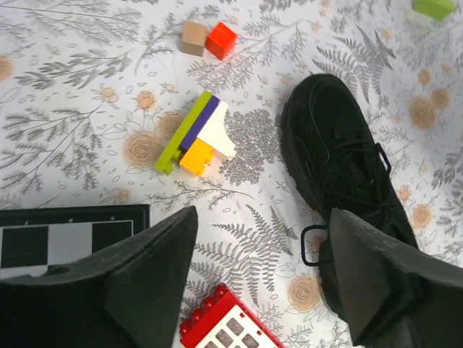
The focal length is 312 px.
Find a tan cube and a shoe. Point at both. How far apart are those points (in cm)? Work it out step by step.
Tan cube: at (193, 37), depth ≈ 33.5 cm
Shoe: at (342, 159), depth ≈ 30.3 cm
Gap in the image plane ≈ 20.3 cm
Depth gap = 33.5 − 30.3 = 3.2 cm
Distance = √(gap in the image plane² + depth gap²) = √(20.3² + 3.2²) = 20.6 cm
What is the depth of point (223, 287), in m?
0.31
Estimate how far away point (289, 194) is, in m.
0.36
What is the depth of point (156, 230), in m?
0.11
